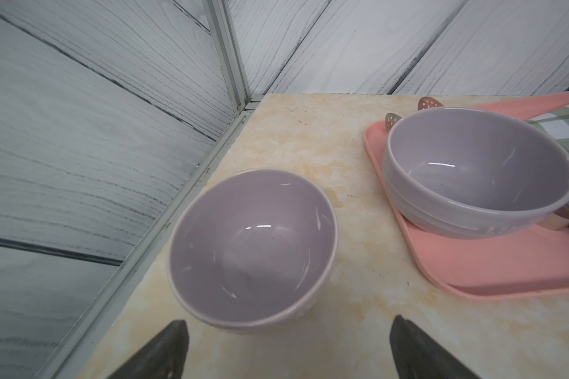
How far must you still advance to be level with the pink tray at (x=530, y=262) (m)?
0.062 m
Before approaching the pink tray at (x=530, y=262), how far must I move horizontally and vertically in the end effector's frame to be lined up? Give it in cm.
18.4 cm right, then 2.0 cm down
